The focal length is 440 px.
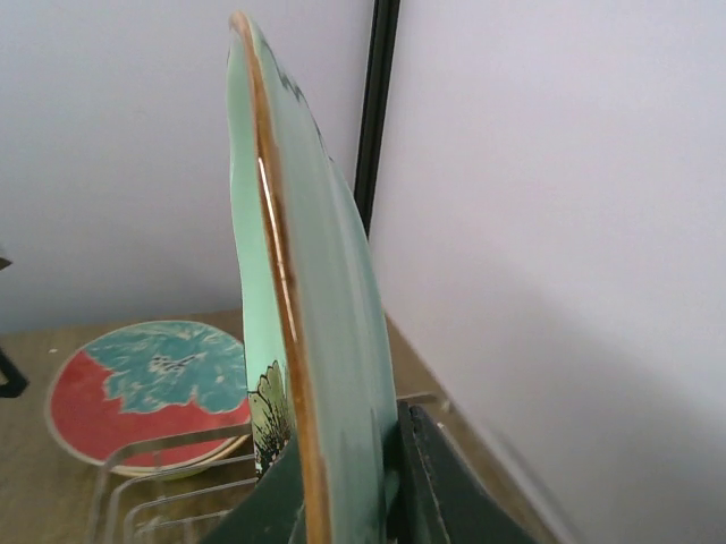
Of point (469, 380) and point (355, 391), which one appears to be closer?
point (355, 391)

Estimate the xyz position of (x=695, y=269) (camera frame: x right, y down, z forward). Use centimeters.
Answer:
(22.9, -0.2, 30.0)

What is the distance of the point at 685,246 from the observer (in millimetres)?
305

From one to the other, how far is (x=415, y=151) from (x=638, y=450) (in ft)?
1.46

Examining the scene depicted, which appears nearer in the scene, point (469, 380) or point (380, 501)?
point (380, 501)

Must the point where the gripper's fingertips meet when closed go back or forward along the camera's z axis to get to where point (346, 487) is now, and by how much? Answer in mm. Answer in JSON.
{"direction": "back", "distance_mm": 30}

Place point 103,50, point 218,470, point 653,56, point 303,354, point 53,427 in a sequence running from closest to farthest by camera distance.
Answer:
1. point 303,354
2. point 653,56
3. point 53,427
4. point 218,470
5. point 103,50

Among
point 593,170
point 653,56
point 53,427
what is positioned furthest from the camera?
point 53,427

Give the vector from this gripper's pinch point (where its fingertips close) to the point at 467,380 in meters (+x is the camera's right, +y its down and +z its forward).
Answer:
(0.136, 0.105, 0.473)

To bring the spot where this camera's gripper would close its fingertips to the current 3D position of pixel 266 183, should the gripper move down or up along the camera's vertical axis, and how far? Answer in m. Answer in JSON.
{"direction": "up", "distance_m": 0.048}

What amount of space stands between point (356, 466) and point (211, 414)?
18.45 inches

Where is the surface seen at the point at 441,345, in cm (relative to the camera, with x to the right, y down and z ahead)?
(11.3, 10.2, 61.9)

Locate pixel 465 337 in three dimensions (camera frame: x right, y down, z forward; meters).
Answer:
(0.134, 0.083, 0.564)

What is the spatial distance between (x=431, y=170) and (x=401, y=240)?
139 millimetres

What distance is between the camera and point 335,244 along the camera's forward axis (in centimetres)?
8.0

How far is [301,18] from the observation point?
63.0cm

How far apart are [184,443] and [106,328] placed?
1.204 feet

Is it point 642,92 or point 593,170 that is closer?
point 642,92

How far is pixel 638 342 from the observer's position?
1.132ft

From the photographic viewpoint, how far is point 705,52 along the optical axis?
0.926 ft

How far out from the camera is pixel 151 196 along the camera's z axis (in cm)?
67.0

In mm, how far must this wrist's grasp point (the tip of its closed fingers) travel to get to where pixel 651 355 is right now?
328

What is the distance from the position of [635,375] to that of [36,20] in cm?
74.2

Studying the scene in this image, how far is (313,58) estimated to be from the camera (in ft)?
2.17

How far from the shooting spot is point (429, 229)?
62.1 cm

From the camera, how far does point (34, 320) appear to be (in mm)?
690

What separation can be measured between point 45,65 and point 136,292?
34.6 cm
